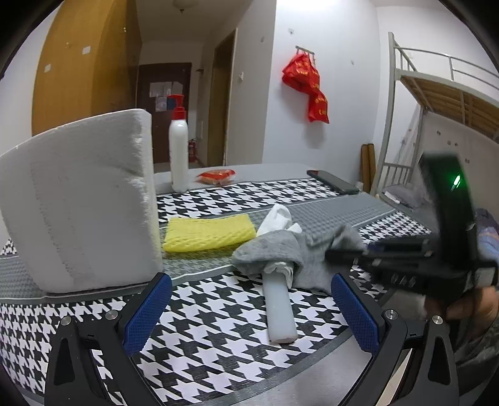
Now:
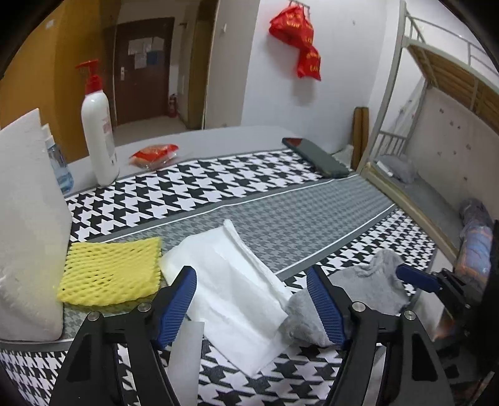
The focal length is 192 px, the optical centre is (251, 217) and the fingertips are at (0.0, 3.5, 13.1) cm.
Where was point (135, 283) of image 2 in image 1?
[237, 233]
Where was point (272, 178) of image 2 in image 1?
[306, 194]
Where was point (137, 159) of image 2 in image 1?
[203, 178]
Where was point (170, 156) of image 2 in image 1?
[230, 178]
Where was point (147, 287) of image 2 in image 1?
[247, 235]
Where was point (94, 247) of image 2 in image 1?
[191, 220]
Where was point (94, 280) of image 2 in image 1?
[199, 234]
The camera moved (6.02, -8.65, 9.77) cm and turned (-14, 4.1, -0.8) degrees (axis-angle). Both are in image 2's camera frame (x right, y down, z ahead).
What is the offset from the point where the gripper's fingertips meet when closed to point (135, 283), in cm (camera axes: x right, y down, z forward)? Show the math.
Same point in image 1: (237, 233)
Lens distortion: too large to triangulate
Depth by eye: about 11.9 cm
Right of the camera: about -8.7 cm
Down from the camera: about 5.0 cm
Offset = (right, down, depth) - fingertips = (-8.7, 5.0, 11.9) - (0.0, 3.5, 13.1) = (-8.7, 1.5, -1.2) cm
Between the fingers? no
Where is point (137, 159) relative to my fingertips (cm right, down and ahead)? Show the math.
Same point in image 1: (203, 178)
Lens distortion: too large to triangulate
Depth by eye: about 26.9 cm
Right of the camera: about -19.0 cm
Down from the camera: about -9.6 cm
Offset = (right, down, depth) - fingertips = (-19.0, -9.6, 26.9) - (0.0, 3.5, 13.1) = (-19.0, -13.1, 13.8) cm
Between the fingers? no
